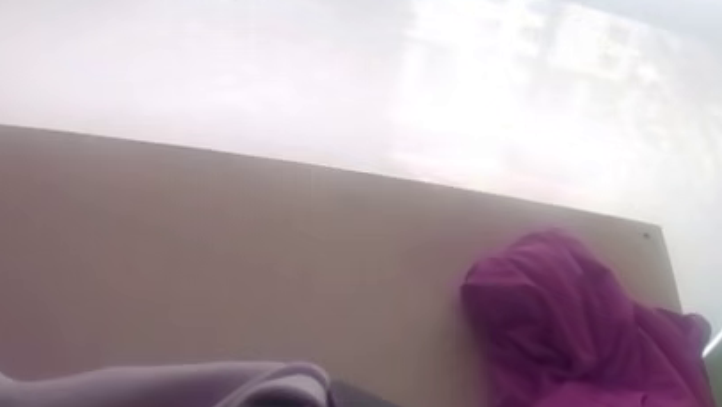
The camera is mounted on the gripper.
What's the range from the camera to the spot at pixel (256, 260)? 49 centimeters, roughly.
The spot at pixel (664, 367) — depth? It's 39 centimeters away.
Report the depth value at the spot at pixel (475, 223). Maybe 54 centimeters.
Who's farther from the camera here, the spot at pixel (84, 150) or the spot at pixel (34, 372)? The spot at pixel (84, 150) is the farther one.
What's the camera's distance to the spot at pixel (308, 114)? Roughly 75 centimeters from the viewpoint.
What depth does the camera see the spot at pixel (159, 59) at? About 72 centimeters.
